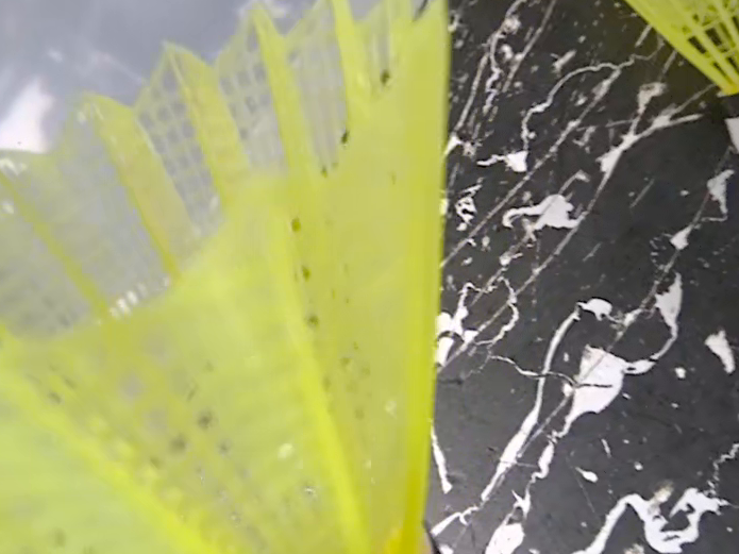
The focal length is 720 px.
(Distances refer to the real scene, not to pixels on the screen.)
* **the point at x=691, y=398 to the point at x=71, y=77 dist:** 22.9 cm
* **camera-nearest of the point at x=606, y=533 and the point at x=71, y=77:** the point at x=606, y=533
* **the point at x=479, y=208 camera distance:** 22.3 cm
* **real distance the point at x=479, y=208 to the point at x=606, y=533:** 9.8 cm
